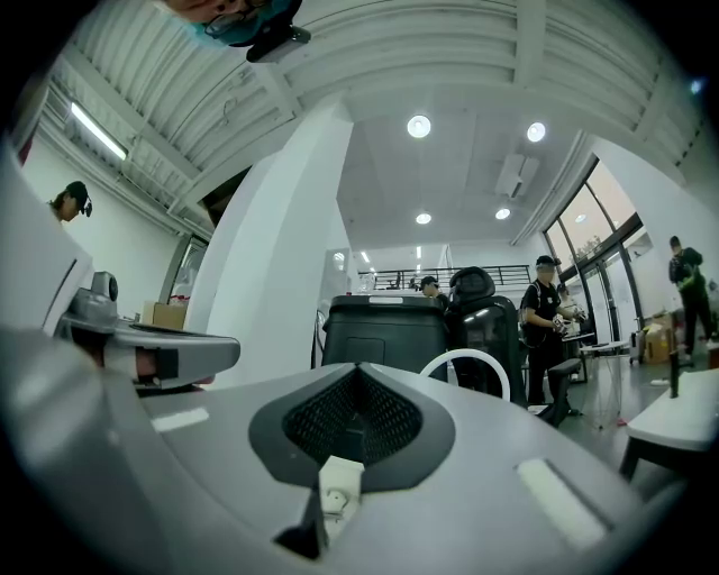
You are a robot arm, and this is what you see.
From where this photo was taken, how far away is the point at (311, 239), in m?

0.564 m

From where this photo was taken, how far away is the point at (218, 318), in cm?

37.4 cm

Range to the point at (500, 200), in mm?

4482 mm

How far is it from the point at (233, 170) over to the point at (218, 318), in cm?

199.5 cm

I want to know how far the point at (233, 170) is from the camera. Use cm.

142.9 cm

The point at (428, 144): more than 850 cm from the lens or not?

no

